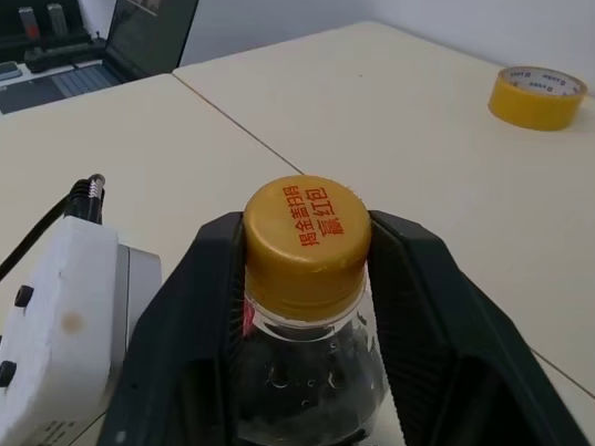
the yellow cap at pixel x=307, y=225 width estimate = 2.4 cm.
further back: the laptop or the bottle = The laptop.
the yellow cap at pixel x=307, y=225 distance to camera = 8.9 cm.
